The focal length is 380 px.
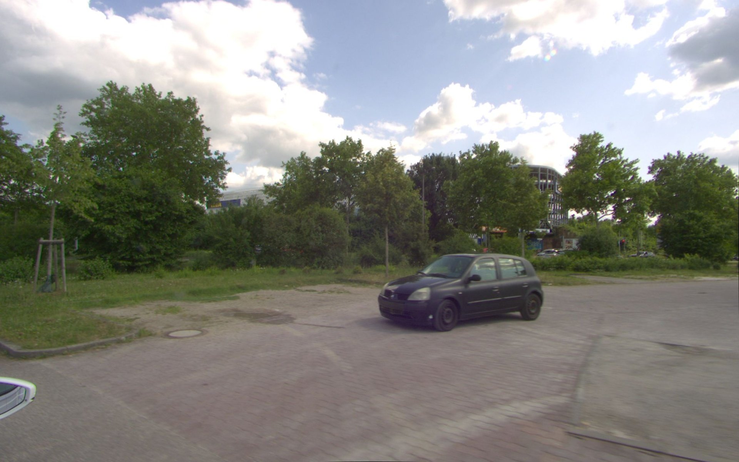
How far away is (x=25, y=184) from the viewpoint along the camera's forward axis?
37.1m

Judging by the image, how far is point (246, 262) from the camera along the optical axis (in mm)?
21226

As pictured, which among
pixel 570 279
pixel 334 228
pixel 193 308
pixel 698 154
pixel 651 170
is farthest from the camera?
pixel 651 170

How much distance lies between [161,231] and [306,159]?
48.3 feet

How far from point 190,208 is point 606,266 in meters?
25.8

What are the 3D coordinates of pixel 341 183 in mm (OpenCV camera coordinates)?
(-2281, -4329, 30914)

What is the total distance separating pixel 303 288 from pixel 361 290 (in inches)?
85.5

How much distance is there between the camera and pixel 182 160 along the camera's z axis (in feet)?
92.2

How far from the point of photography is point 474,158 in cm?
3535

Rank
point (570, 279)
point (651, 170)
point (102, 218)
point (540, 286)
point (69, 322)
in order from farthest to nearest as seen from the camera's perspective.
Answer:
point (651, 170), point (570, 279), point (102, 218), point (540, 286), point (69, 322)

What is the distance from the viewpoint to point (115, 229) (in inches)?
696

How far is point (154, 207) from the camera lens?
1888 cm

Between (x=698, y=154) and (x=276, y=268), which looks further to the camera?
(x=698, y=154)

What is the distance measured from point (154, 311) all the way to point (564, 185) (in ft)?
147

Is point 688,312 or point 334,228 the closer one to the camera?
point 688,312

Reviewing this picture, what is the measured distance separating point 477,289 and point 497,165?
31104mm

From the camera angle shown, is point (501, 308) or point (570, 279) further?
point (570, 279)

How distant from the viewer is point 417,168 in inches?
2659

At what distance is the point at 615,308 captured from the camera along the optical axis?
34.2 ft

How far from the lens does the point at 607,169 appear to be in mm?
42443

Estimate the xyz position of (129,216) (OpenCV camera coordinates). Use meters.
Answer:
(-11.64, -0.99, 18.28)

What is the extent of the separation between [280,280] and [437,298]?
887 centimetres

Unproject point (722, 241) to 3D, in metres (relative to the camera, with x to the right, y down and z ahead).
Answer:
(31.98, 0.35, 34.26)
